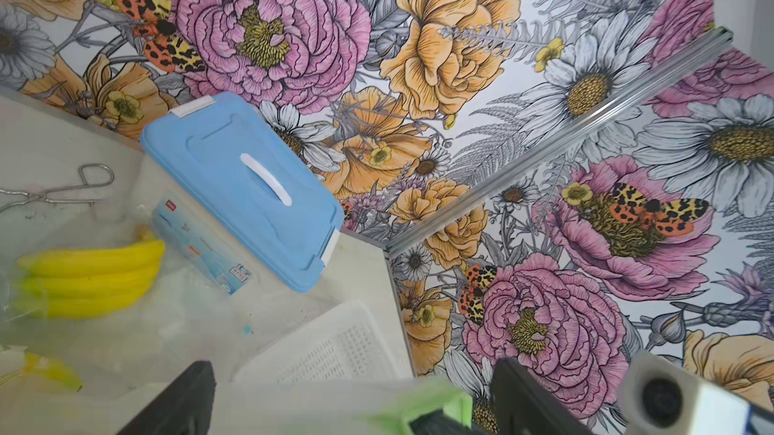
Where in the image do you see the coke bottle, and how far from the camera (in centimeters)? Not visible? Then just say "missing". missing
Camera-to-blue-lidded box range? Answer in a sentence. Not visible? Then just say "missing". The blue-lidded box sits 49.7 cm from the camera.
Where in the image do you see the white basket, and how far from the camera (in centimeters)? Not visible? Then just say "missing". 335,347, 69.9 cm
